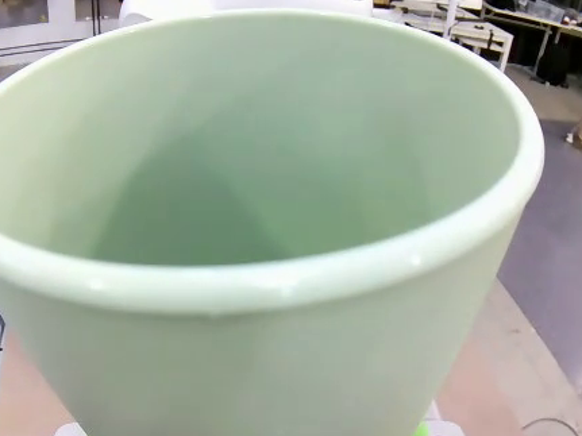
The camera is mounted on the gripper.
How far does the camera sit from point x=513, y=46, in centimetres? I'd estimate 443.9 centimetres.
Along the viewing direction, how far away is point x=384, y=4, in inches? Estimated at 113.7 inches.
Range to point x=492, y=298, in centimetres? That's 190.6 centimetres.
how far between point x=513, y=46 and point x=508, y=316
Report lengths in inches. Around 143.6 inches, point to point.
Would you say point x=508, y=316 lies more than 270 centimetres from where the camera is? no
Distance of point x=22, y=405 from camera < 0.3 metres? no
